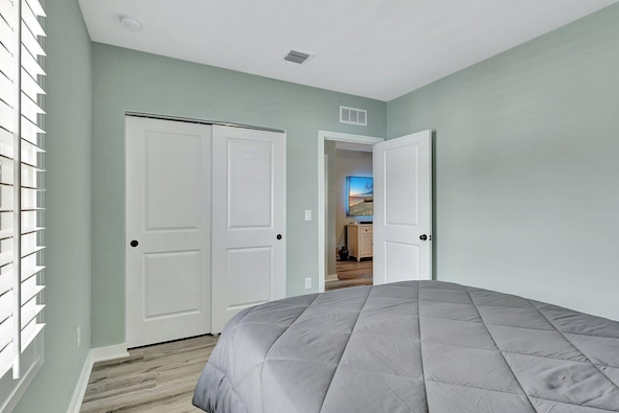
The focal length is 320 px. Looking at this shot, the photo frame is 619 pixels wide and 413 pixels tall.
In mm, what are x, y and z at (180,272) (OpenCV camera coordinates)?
(-1161, 592, 2871)

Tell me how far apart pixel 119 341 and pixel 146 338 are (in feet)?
0.66

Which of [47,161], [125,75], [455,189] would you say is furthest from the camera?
[455,189]

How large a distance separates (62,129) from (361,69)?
8.06 ft

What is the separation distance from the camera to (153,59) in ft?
9.06

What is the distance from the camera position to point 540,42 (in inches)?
97.3

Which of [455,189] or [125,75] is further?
[455,189]

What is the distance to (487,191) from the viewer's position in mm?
2861

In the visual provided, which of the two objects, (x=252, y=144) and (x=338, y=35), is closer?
(x=338, y=35)

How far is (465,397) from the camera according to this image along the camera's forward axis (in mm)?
806

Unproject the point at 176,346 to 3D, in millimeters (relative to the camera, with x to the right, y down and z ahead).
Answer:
(-1144, 1202, 2738)

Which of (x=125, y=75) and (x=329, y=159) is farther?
(x=329, y=159)

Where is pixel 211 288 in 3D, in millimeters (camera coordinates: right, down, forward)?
(-916, 764, 2993)

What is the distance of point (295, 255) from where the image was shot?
3.42 metres

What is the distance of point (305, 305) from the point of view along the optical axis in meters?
1.60

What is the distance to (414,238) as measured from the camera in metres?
3.35

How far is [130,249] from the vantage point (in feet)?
8.80

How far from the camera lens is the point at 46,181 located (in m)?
1.32

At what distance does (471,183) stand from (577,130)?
890mm

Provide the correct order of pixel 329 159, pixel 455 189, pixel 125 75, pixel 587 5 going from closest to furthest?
pixel 587 5 < pixel 125 75 < pixel 455 189 < pixel 329 159

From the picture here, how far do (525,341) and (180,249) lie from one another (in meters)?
2.59

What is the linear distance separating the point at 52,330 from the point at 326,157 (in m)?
4.36

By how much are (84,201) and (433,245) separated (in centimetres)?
310
